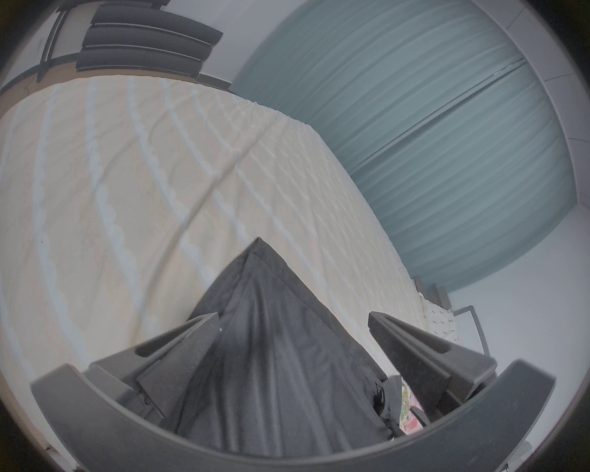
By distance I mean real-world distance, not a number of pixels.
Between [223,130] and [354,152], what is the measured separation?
125.9 cm

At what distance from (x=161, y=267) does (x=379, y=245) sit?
2.764ft

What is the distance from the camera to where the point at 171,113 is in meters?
0.210

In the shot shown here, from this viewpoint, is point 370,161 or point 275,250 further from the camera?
point 370,161

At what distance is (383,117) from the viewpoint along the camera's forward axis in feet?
3.395

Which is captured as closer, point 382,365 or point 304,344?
point 304,344

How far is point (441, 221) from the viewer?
1133 mm

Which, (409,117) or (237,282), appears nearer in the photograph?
(237,282)

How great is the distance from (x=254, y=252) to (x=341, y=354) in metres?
0.225

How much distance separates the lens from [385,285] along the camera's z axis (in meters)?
0.571

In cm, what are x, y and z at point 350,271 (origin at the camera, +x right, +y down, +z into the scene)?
(14.1, 9.0, 40.3)

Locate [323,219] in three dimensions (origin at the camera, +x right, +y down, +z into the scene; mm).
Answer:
(74, -42, 422)

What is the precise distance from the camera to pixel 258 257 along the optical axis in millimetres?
213

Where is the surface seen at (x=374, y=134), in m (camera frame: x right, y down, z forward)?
(0.651, -0.833, 1.125)

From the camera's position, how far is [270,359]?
15.6 centimetres

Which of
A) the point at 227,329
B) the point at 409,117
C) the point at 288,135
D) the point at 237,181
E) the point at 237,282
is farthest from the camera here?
the point at 409,117

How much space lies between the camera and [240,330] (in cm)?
15.2

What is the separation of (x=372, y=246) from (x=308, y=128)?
0.814 meters

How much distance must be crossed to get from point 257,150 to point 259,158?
0.026 metres

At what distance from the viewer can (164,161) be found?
174 mm

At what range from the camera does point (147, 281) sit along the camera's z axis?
113mm

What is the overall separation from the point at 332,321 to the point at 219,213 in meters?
0.248

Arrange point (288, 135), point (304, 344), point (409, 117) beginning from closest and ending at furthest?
point (304, 344) < point (288, 135) < point (409, 117)
